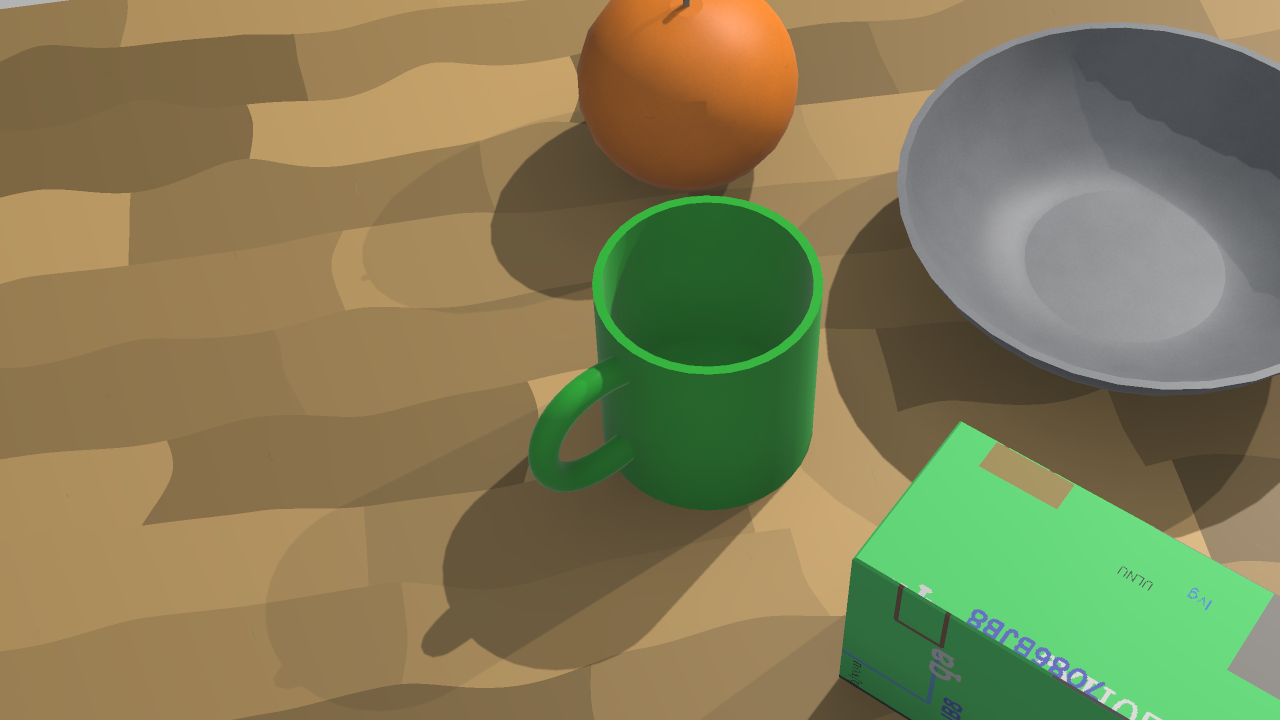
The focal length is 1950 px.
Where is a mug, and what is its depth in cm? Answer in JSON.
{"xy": [695, 314], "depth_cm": 68.0}
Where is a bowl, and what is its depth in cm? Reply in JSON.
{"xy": [1107, 204], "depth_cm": 72.4}
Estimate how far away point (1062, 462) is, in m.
0.66
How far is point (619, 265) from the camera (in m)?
0.63
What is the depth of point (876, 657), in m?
0.59
